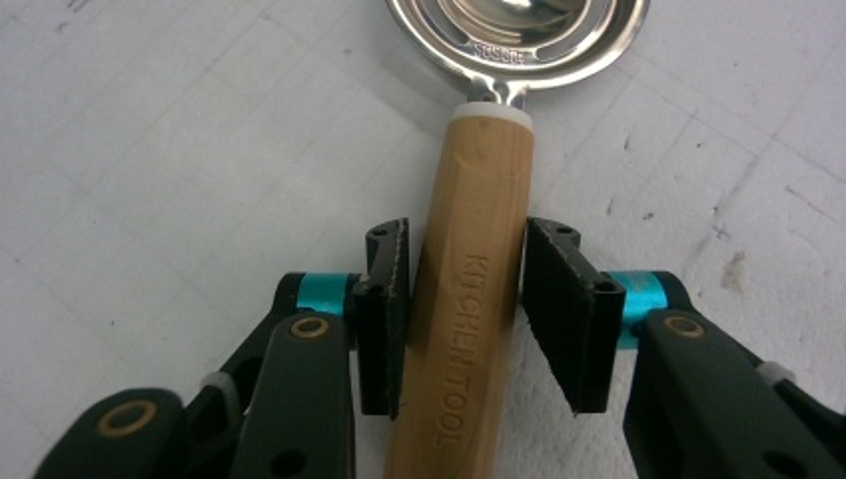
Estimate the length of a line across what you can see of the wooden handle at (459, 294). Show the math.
Actual span: about 1.9 cm
Opposite edges: (415, 287), (515, 303)
Span in the image = sqrt((515 - 415)^2 + (303 - 287)^2) = 101 px
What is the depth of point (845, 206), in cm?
11.1
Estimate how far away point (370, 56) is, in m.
0.12
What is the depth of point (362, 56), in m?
0.12
